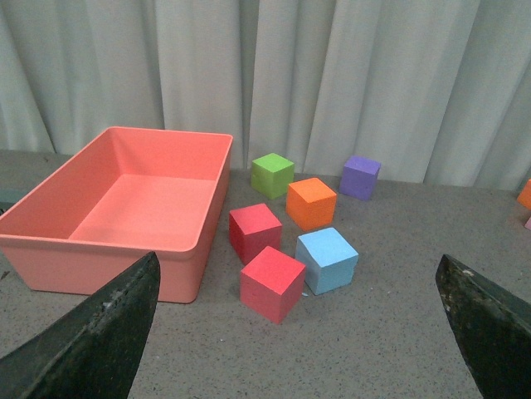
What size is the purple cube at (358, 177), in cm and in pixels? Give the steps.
Actual size: about 8.0 cm
Edge pixels: (353, 196), (364, 158)
Size in pixels = sqrt((364 - 353)^2 + (196 - 158)^2) = 40 px
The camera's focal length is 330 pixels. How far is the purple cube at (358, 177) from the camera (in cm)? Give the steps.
Depth = focal length * actual size / size in pixels = 330 * 8.0 / 40 = 66.0 cm
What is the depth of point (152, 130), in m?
0.635
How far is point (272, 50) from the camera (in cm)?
58.1
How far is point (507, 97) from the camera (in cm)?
60.6
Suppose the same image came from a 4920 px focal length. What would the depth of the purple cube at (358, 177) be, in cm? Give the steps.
Depth = focal length * actual size / size in pixels = 4920 * 8.0 / 40 = 984.0 cm
